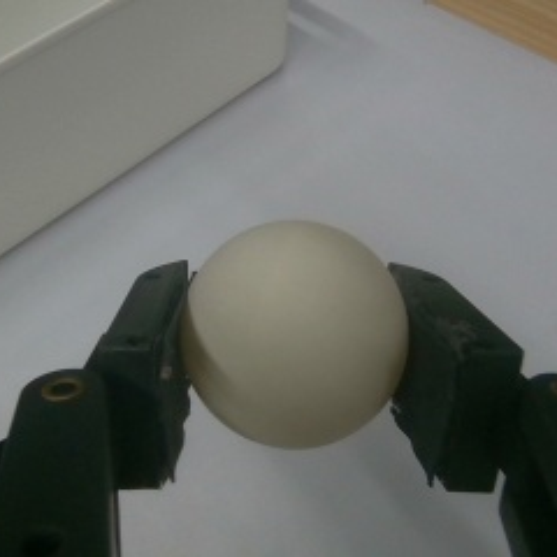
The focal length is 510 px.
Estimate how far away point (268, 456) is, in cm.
20.1
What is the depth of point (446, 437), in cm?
7.4
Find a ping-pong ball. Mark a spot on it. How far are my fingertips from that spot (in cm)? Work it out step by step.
Where the fingertips would meet: at (275, 307), depth: about 11.2 cm
Ping-pong ball: at (293, 384), depth: about 7.9 cm
Ahead = object depth - fingertip depth = 7.9 - 11.2 = -3.3 cm
Right of the fingertips: about 0.0 cm
Down from the fingertips: about 1.0 cm
Straight-line distance = sqrt(ahead^2 + right^2 + down^2) = sqrt((-3.3)^2 + 0.0^2 + 1.0^2) = 3.4 cm
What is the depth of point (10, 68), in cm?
19.4
